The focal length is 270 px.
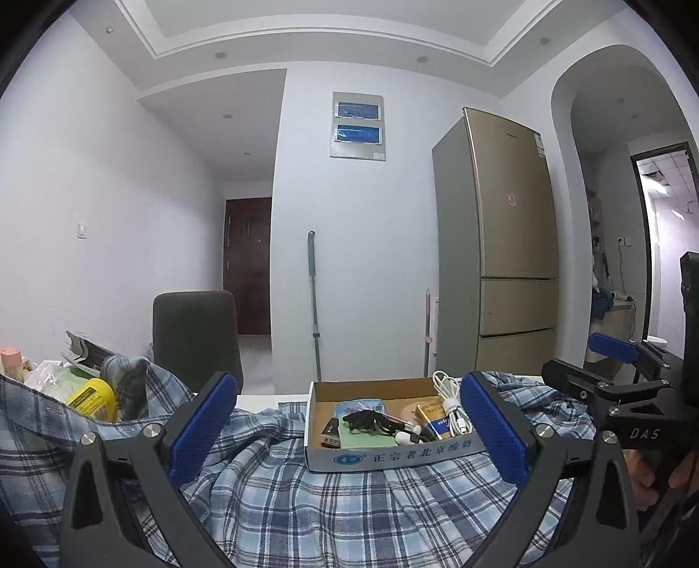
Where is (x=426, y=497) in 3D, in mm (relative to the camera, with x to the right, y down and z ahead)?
(79, 208, 208)

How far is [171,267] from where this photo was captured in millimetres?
2327

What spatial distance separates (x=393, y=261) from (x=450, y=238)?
34.9 cm

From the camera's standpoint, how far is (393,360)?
4.999ft

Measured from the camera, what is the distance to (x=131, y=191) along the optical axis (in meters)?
1.49

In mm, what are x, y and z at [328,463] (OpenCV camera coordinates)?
(-23, 191, 261)

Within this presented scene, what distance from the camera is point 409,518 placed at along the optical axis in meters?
0.18

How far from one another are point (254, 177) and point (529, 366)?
418.7 cm

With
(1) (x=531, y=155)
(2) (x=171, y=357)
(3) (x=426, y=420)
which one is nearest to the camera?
(3) (x=426, y=420)

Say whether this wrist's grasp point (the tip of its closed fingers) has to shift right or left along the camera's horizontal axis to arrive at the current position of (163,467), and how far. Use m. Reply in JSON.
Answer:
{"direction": "left", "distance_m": 0.052}

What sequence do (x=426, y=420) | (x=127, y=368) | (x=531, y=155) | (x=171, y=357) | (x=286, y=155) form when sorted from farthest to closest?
(x=286, y=155) > (x=531, y=155) > (x=171, y=357) > (x=426, y=420) > (x=127, y=368)

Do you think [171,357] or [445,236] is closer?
[171,357]

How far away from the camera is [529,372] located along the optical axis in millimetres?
1090

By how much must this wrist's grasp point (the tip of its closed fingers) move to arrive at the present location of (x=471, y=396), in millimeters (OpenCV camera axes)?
(54, 10, -28)

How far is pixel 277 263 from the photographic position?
1.42 metres

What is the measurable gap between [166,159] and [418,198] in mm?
2364

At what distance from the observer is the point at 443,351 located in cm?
144.0

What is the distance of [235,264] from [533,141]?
4033 millimetres

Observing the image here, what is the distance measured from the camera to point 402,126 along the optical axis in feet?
4.71

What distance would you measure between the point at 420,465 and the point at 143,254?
2477 mm

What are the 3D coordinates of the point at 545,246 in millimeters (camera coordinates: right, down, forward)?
(959, -238, 1045)

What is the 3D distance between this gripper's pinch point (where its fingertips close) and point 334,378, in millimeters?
1433

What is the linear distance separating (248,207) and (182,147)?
1.72 meters

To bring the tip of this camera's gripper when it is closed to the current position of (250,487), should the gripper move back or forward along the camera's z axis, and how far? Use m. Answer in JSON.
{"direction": "forward", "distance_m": 0.089}

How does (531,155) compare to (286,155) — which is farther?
(286,155)

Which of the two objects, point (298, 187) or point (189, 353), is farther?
point (298, 187)

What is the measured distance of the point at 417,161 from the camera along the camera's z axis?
146.3 cm
